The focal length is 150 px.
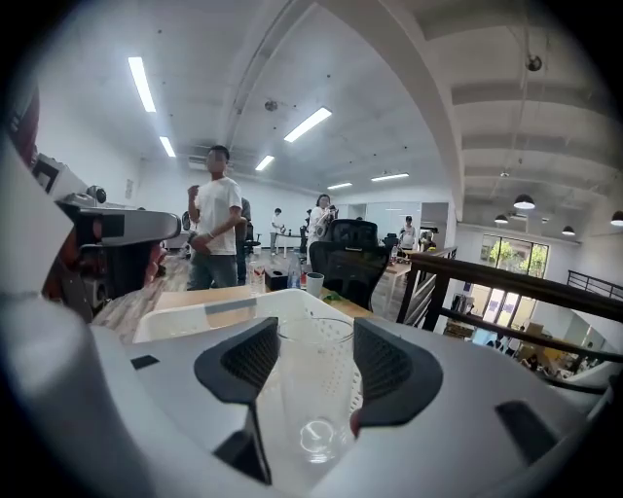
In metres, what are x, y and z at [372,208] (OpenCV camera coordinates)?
(2.215, -1.502, 5.428)

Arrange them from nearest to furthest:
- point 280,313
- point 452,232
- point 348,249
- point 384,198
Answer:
point 280,313 → point 348,249 → point 452,232 → point 384,198

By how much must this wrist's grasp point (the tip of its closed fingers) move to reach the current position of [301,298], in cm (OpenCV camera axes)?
(-2.0, 4.5, 16.7)

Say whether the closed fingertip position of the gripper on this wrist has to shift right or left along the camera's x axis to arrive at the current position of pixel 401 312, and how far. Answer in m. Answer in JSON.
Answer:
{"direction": "right", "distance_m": 0.481}

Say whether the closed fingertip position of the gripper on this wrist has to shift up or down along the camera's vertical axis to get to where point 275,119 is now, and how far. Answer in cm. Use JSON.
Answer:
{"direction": "up", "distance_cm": 308.9}

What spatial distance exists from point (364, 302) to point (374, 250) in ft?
1.290

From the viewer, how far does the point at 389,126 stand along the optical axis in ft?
8.730

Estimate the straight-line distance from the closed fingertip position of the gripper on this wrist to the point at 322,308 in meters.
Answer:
0.136

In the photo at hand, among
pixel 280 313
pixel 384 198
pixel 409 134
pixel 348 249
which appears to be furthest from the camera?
pixel 384 198

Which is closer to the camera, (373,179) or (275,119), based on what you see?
(275,119)

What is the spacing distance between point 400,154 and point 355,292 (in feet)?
15.798

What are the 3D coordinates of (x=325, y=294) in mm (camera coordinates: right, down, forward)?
(55, 254, 768)

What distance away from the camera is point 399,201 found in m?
4.644

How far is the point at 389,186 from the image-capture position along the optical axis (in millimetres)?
4849

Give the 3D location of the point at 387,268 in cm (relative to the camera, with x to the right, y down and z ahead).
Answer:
(72.8, 22.0, 138.5)

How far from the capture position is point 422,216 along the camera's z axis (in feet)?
13.495

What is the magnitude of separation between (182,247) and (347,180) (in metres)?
6.914

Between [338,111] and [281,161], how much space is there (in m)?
3.264

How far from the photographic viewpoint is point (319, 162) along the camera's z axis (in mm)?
5130

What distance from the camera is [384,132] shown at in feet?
9.587

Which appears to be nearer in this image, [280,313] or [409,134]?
[280,313]

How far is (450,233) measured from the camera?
3.547 metres

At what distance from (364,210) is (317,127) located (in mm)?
3523

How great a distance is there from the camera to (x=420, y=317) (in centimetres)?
129.4

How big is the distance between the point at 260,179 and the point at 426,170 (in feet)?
19.376

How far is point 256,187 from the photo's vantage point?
5154 mm

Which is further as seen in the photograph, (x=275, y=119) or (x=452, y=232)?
(x=452, y=232)
